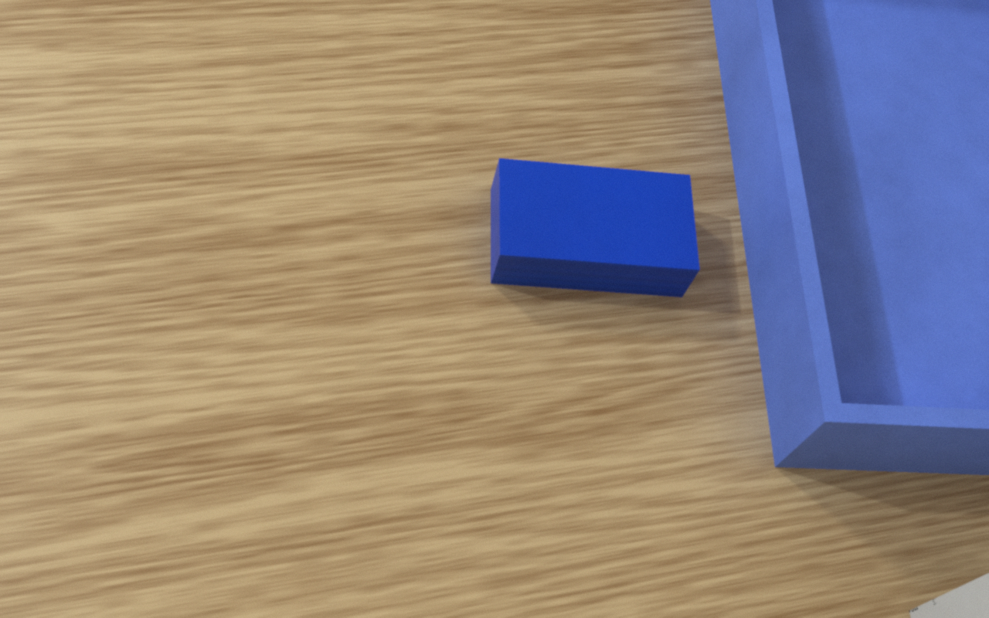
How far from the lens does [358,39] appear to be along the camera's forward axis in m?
0.465

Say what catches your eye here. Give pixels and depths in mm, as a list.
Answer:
- block (592, 229): 414 mm

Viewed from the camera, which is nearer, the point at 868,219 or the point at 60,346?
the point at 60,346

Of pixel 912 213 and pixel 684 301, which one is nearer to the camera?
pixel 684 301

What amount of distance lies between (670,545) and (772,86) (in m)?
0.177

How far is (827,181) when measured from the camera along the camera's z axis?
1.525ft

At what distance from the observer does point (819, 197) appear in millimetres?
460

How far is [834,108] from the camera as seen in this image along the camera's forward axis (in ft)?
1.588

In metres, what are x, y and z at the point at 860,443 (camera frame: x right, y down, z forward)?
(0.125, 0.046, 0.384)

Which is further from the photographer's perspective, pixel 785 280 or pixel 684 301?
pixel 684 301

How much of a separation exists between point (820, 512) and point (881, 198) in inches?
5.60

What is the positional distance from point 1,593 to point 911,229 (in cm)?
36.1

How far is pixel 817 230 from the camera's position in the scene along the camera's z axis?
0.452 metres

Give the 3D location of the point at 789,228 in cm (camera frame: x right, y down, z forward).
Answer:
(10.5, -2.9, 40.4)

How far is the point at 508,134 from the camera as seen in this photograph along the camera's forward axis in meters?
0.455

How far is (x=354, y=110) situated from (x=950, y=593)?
27.8cm

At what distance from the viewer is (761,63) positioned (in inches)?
17.31

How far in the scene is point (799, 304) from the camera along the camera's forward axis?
0.391 meters
